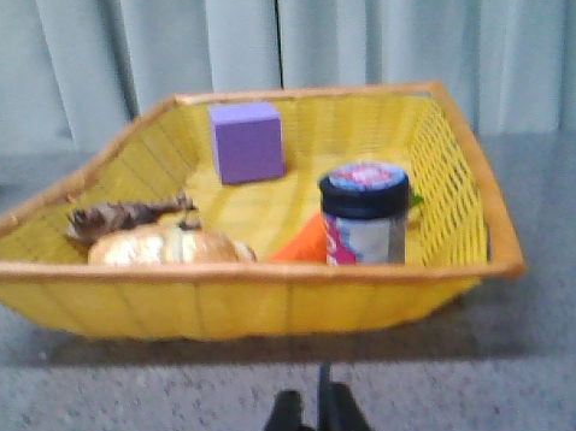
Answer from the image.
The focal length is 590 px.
Which object, the purple foam cube or the carrot, has more distance to the camera?
the purple foam cube
the purple foam cube how wide
approximately 6.2 centimeters
Say the depth of the yellow basket.
approximately 30.1 centimeters
